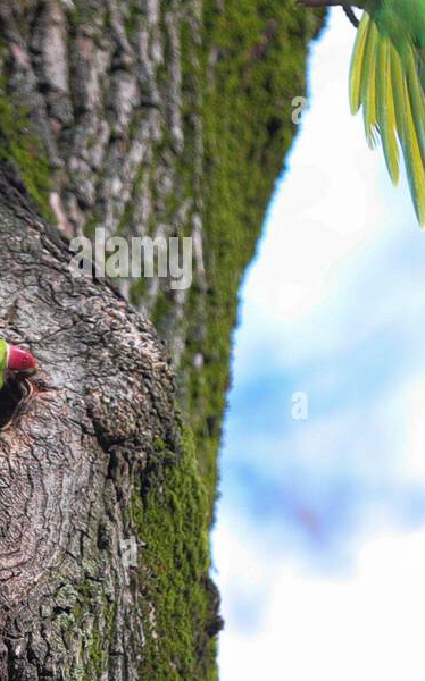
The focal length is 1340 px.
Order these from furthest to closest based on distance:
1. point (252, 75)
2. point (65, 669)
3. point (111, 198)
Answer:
point (252, 75)
point (111, 198)
point (65, 669)

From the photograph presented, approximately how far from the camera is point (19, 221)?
115 inches

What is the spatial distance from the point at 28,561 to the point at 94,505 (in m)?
0.21

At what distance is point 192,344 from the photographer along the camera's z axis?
375 cm

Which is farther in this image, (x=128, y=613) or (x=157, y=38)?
(x=157, y=38)

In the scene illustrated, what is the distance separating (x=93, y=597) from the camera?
2.44m

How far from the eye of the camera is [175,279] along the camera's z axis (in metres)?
3.71

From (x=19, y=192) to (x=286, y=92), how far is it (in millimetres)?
1606

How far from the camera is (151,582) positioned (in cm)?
266

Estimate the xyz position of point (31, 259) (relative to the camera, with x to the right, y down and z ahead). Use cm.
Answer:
(-39, -17, 284)

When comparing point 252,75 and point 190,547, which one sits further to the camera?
point 252,75

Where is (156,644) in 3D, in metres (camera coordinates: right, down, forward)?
(-0.11, 0.60, 2.66)

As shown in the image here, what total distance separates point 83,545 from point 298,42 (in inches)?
97.1

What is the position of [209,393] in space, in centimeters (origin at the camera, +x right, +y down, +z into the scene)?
(-1, 15, 385)

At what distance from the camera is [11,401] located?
8.70 ft

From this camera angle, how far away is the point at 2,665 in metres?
2.26

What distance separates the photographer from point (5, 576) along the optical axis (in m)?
2.32

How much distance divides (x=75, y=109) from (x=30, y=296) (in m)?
0.95

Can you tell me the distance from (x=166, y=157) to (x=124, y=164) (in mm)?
168

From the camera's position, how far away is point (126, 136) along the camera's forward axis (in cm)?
363

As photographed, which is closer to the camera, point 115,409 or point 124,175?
point 115,409

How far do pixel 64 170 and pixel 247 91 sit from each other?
992 mm

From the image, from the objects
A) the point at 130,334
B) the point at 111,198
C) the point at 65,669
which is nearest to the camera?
the point at 65,669
